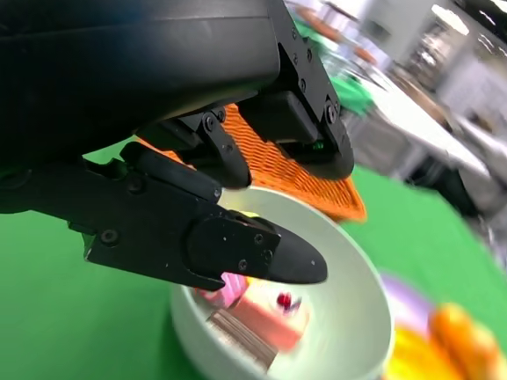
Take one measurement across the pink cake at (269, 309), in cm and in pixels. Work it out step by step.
True size: about 6.3 cm
Opposite edges: (245, 291), (301, 335)
Size in pixels = sqrt((301 - 245)^2 + (335 - 291)^2) = 71 px
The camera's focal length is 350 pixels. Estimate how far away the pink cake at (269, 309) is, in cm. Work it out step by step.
Depth = focal length * true size / size in pixels = 350 * 6.3 / 71 = 31.1 cm
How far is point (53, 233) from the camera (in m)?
0.306
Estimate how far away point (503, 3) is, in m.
4.277
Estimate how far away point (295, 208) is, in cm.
36.9
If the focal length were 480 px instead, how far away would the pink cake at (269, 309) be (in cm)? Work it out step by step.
Depth = focal length * true size / size in pixels = 480 * 6.3 / 71 = 42.6 cm
